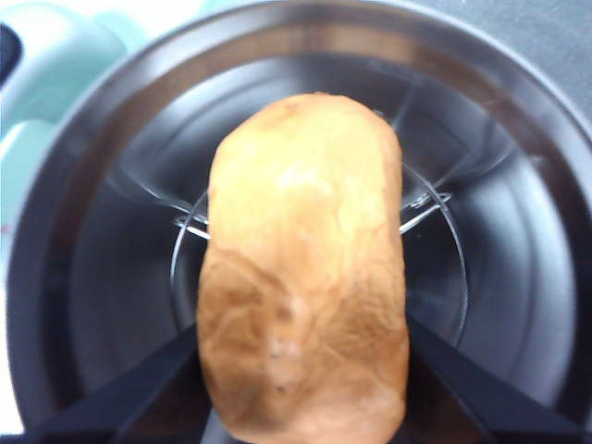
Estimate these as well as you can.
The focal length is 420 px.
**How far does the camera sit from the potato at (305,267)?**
79 mm

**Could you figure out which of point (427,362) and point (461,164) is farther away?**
Point (461,164)

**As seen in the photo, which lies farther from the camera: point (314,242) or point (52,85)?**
Point (52,85)

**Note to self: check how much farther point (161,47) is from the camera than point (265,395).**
50 mm

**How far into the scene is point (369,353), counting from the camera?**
81 mm

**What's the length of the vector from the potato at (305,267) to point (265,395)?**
25 mm

